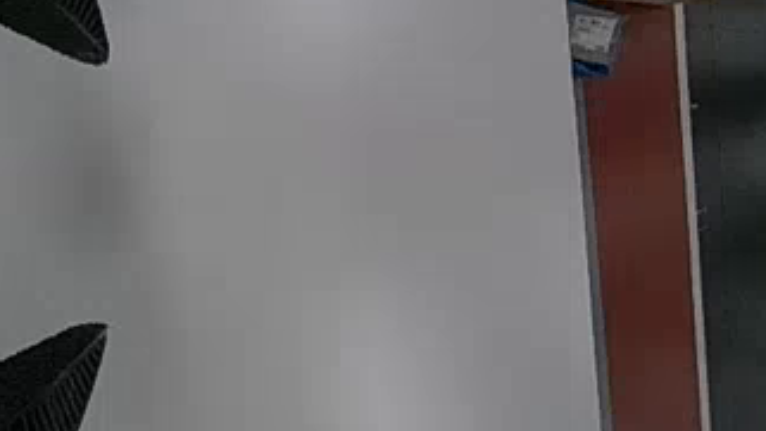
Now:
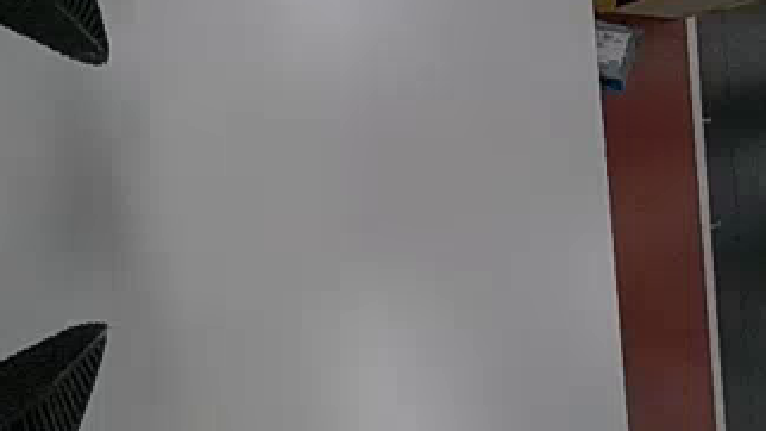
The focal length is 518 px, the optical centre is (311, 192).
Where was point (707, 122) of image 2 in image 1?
[694, 108]
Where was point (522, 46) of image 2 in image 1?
[488, 16]
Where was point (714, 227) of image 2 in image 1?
[700, 213]
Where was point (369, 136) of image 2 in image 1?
[330, 101]
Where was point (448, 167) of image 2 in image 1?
[411, 135]
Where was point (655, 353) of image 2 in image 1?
[641, 338]
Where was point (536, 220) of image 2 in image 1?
[503, 190]
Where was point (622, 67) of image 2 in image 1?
[608, 53]
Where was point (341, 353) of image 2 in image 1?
[301, 316]
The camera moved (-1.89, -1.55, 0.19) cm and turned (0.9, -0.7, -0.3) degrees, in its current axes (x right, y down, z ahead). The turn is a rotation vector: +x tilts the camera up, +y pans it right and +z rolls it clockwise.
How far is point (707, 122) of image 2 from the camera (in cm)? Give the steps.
In image 1: (694, 108)
Lens distortion: small
Without the rotation = (694, 108) rotated by (-0.9, 0.7, 0.3) degrees = (703, 118)
Parallax in x = 703 - 707 = -4 px, too small to triangulate
Depth by eye ≈ 254.5 cm
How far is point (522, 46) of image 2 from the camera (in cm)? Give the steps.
In image 1: (488, 16)
Lens distortion: small
Without the rotation = (488, 16) rotated by (-0.9, 0.7, 0.3) degrees = (495, 25)
Parallax in x = 495 - 522 = -27 px
Pixels from centre = 495 - 311 = 184 px
Depth = (focal length · move right - pixels from centre · move ahead) / parallax = (518 · (-1.89) - 184 · 0.19) / (-27) = (-979.02 - 34.96) / (-27) = -1013.98 / (-27) = 37.6 cm
